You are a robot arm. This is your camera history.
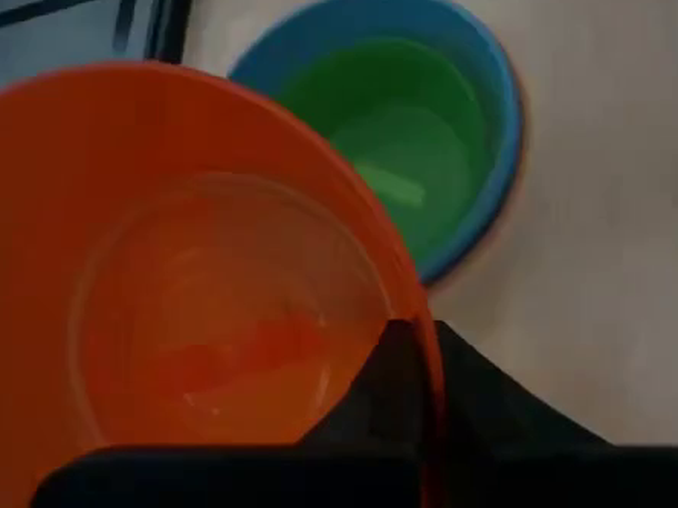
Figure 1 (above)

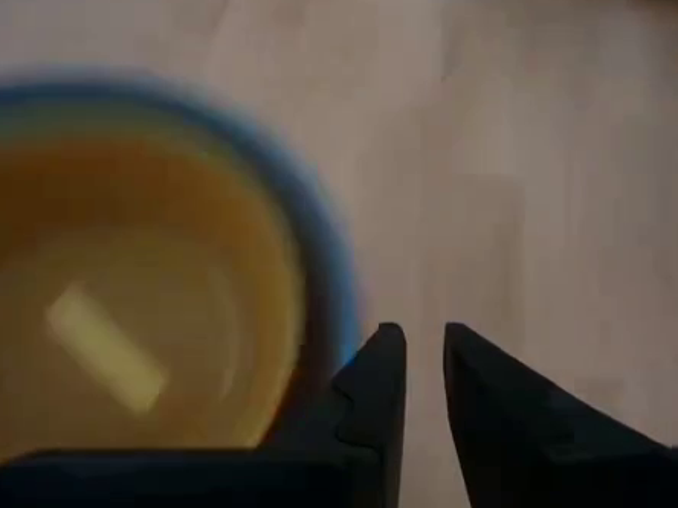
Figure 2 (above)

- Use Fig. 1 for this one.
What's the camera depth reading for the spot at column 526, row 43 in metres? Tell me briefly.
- Around 0.298 meters.
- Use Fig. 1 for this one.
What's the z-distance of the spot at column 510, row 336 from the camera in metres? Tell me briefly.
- 0.253 meters, roughly.
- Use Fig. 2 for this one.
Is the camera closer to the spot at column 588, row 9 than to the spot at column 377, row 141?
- No
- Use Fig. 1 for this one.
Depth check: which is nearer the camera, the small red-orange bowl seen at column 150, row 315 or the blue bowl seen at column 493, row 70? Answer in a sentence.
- The closer one is the small red-orange bowl.
